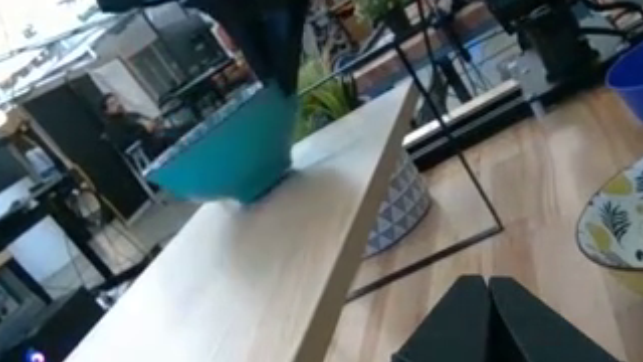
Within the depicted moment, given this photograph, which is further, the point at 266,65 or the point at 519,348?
the point at 266,65

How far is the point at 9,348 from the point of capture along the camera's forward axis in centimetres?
359.3

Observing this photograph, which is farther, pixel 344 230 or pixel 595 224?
pixel 595 224

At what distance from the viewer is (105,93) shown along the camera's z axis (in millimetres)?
4629

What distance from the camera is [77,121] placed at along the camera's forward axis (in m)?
4.55

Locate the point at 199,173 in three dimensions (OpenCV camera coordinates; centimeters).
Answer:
(-7.5, -0.4, 43.4)

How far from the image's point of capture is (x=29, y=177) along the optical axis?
4314 millimetres

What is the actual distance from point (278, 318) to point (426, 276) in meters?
0.31

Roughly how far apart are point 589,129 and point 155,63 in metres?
4.42

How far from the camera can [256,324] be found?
0.845 ft

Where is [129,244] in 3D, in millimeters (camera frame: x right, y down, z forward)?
(-1243, 424, 4590)

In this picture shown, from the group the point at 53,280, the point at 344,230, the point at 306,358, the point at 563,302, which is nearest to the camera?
the point at 306,358

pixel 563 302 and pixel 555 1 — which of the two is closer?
pixel 563 302

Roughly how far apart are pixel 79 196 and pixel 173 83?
975 millimetres

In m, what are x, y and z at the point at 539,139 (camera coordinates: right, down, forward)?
(0.223, -0.043, 0.642)

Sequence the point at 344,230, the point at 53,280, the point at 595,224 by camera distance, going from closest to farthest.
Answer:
the point at 344,230 < the point at 595,224 < the point at 53,280

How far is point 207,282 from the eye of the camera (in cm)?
35.1

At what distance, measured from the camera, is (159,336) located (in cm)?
32.0

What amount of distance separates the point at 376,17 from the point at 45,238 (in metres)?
3.03

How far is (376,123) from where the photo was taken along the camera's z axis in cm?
44.2

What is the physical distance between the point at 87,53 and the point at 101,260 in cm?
136.1

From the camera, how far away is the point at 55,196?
4369mm

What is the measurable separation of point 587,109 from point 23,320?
3738 mm
